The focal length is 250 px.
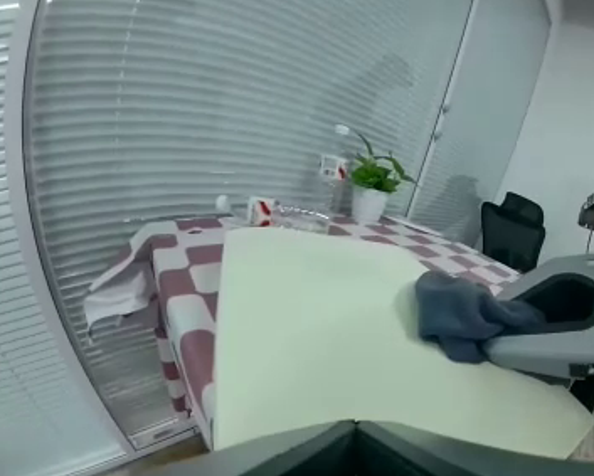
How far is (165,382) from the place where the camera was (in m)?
0.630

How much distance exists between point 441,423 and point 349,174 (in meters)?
0.656

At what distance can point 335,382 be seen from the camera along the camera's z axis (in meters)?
0.122

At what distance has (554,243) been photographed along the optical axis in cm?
120.2

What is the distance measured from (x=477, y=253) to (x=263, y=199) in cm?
62.7

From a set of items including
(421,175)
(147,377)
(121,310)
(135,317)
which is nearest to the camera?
(121,310)

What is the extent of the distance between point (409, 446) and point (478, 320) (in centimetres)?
11.5

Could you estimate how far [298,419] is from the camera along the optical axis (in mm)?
106

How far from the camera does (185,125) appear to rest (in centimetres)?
48.1

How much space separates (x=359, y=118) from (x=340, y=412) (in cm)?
72.3

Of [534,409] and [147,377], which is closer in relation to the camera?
[534,409]

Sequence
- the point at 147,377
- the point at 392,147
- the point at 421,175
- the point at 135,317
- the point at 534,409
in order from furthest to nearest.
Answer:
the point at 421,175 > the point at 392,147 > the point at 147,377 > the point at 135,317 > the point at 534,409

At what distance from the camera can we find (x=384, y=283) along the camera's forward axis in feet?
0.752

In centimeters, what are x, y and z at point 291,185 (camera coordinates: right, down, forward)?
(-1.4, -13.1, 65.6)

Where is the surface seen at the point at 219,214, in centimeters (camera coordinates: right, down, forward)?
(-16.3, -5.2, 55.4)

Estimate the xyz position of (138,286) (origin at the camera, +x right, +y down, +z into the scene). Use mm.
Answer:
(-280, 73, 424)

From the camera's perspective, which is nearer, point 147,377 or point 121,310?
point 121,310

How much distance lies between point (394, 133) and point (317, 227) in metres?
0.476

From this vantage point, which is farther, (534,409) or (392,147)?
(392,147)

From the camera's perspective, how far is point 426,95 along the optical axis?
2.498 feet

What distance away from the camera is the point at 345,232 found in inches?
22.60

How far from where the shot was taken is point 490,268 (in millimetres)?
538

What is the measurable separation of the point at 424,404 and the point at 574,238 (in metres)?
2.004
